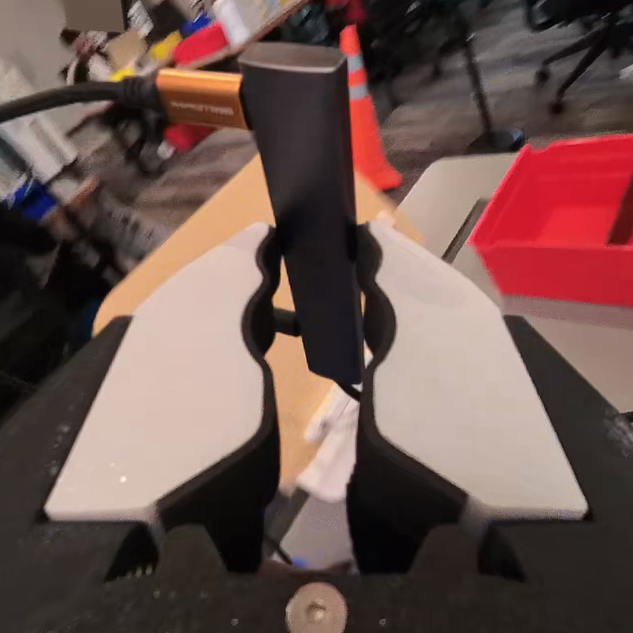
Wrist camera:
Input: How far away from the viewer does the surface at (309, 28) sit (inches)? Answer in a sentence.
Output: The camera is separated from the surface at (309, 28) by 173.0 inches.
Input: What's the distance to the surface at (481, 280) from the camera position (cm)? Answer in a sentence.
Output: From the lens, the surface at (481, 280) is about 70.3 centimetres away.
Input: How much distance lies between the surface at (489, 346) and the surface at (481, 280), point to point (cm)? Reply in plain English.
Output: Straight-line distance, the surface at (489, 346) to the surface at (481, 280): 65.1 centimetres.
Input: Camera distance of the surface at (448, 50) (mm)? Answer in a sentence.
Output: The distance between the lens and the surface at (448, 50) is 3299 millimetres.
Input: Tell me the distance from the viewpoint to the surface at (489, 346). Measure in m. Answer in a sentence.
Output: The estimated depth of the surface at (489, 346) from the camera is 0.087 metres.
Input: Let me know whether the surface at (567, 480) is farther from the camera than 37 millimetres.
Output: yes
